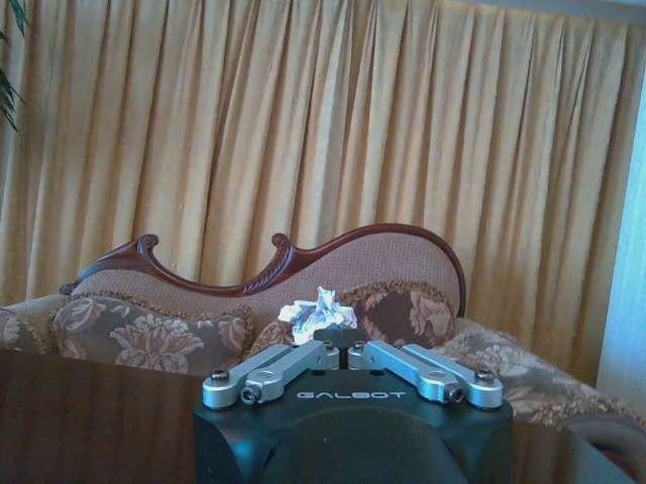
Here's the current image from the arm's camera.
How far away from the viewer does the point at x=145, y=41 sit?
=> Roughly 217.8 cm
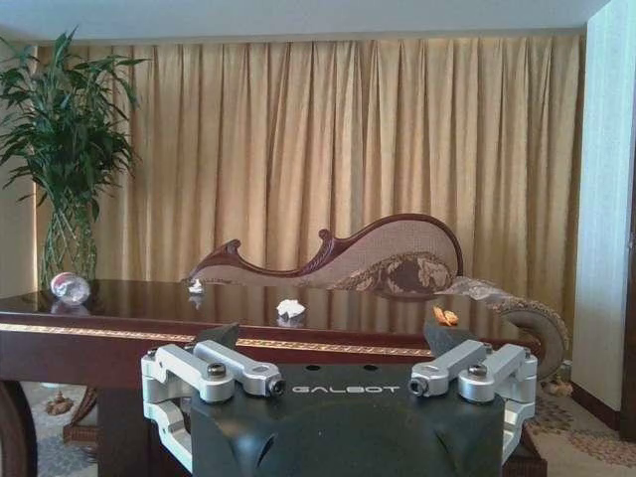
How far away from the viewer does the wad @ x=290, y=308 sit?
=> Roughly 82.8 cm
